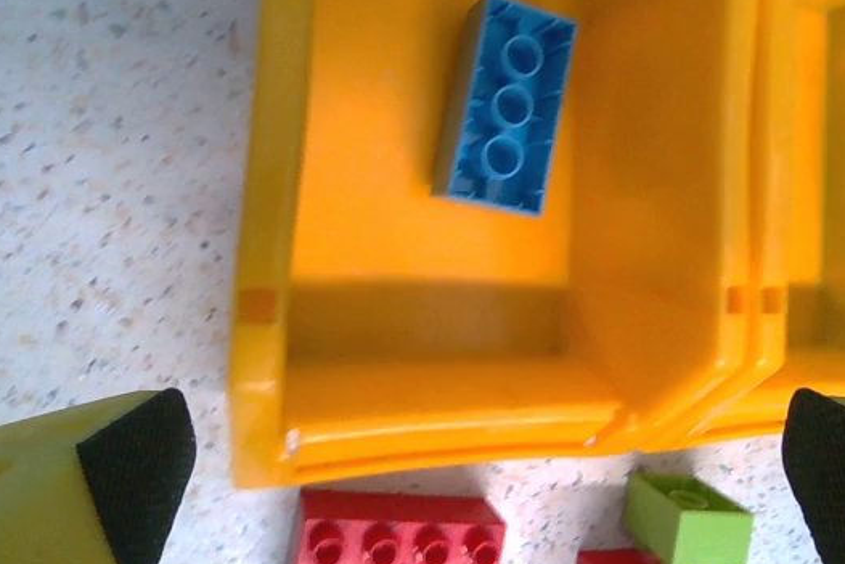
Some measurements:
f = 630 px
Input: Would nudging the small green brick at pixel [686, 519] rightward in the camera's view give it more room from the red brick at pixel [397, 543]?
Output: yes
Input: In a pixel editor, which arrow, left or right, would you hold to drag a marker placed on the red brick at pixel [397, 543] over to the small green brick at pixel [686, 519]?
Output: right
